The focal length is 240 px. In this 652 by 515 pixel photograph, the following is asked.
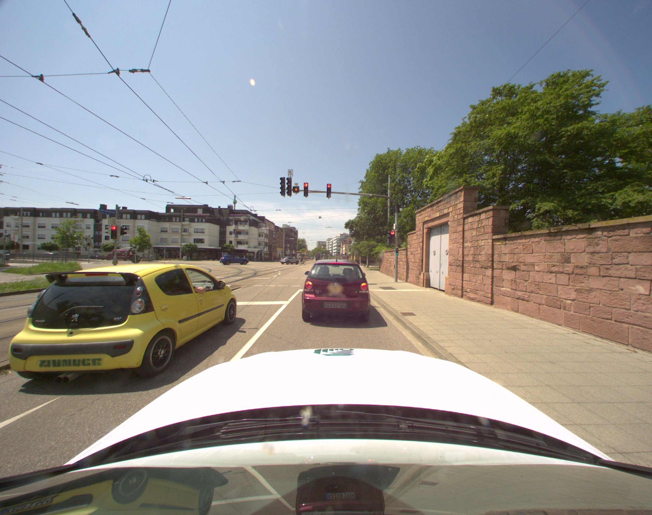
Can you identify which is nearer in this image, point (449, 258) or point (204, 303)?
point (204, 303)

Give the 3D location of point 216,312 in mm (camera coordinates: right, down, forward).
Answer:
(-2265, 1119, 4857)

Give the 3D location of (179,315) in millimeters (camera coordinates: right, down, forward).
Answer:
(-2259, 887, 3651)

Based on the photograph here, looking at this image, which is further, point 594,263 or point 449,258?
point 449,258

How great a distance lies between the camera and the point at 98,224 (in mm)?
62289

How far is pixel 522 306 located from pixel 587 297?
154cm

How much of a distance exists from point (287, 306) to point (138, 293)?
14.9ft

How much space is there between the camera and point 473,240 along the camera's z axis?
7817 millimetres

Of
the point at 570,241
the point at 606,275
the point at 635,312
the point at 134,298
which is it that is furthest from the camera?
the point at 570,241

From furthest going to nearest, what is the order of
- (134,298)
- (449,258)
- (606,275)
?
(449,258), (606,275), (134,298)

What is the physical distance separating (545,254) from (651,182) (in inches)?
554

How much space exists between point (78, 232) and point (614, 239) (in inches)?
3224

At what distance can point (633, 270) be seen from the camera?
12.2 ft

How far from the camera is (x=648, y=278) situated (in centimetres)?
354

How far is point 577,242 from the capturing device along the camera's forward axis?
457 centimetres

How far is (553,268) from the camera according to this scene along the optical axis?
16.7 feet

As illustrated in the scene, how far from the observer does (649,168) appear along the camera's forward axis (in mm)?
13471

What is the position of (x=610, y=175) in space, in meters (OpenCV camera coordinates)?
(15.03, -4.27, 13.12)

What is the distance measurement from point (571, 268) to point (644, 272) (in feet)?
3.71

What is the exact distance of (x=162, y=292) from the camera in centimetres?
342

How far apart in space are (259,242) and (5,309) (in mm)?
72757

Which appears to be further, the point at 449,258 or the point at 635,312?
the point at 449,258

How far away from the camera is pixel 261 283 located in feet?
46.1
